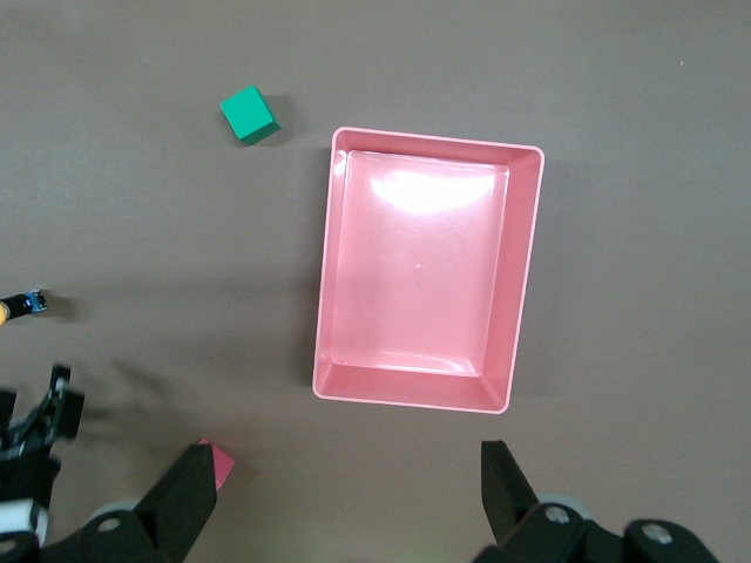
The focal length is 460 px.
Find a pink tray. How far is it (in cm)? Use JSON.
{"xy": [431, 216], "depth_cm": 62.5}
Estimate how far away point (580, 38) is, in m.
0.59
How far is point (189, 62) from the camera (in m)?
0.59
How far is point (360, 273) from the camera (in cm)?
63.9
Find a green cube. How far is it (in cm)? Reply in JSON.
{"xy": [247, 110], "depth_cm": 55.8}
